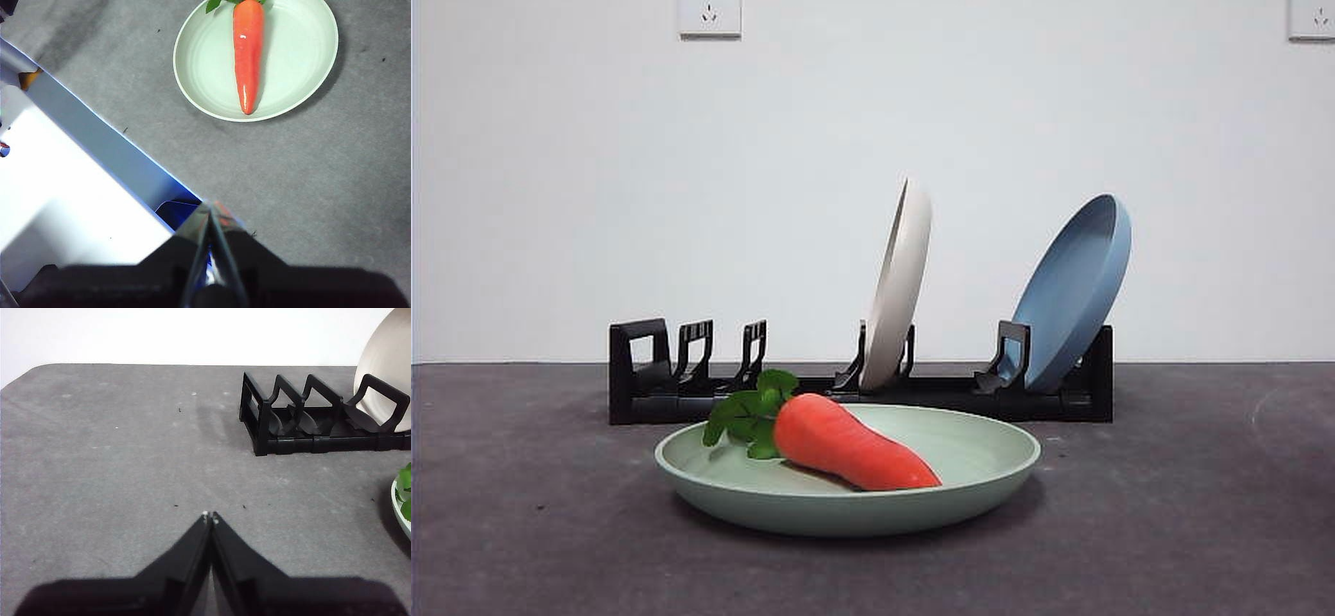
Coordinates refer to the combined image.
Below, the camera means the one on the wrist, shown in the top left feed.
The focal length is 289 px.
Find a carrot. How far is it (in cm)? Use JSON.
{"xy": [249, 51], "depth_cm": 34.1}
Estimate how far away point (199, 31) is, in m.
0.394
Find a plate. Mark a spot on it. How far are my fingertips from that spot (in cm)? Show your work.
Where the fingertips would meet: pixel (210, 208), depth: about 13.4 cm
Plate: pixel (295, 58), depth: about 35.5 cm
Ahead = object depth - fingertip depth = 35.5 - 13.4 = 22.1 cm
Right of the fingertips: about 10.4 cm
Down from the fingertips: about -14.2 cm
Total distance = sqrt(ahead^2 + right^2 + down^2) = sqrt(22.1^2 + 10.4^2 + (-14.2)^2) = 28.3 cm
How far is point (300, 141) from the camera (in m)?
0.330
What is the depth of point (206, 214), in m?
0.115
